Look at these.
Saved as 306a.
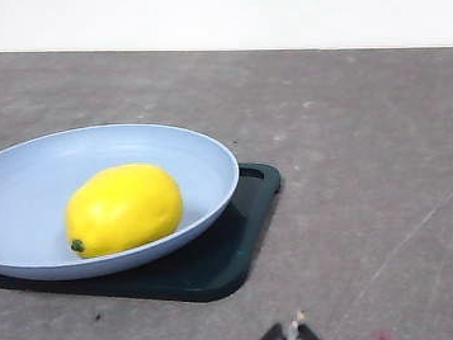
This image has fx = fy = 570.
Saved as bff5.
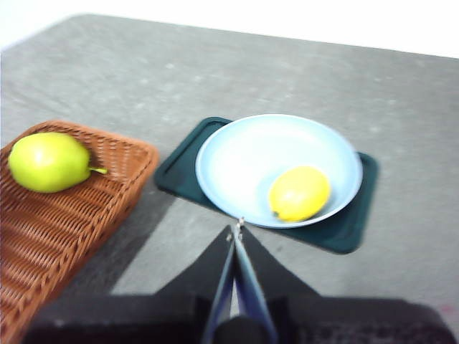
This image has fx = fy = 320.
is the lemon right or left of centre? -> right
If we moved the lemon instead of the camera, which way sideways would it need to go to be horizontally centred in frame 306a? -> right
